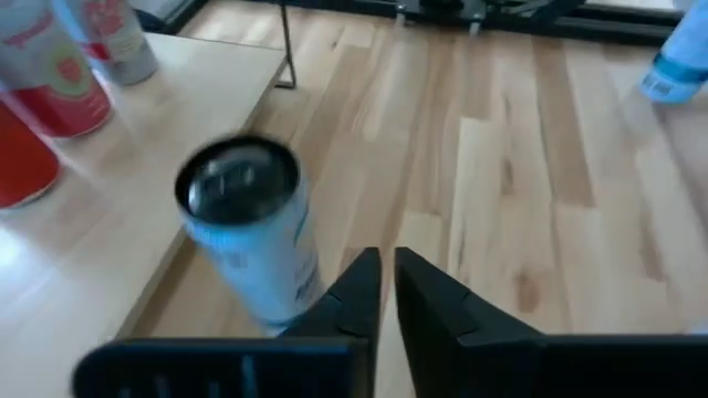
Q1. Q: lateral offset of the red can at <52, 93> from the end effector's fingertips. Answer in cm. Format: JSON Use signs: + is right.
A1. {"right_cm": -25.4}

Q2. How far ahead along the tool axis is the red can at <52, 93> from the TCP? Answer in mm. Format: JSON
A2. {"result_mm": 198}

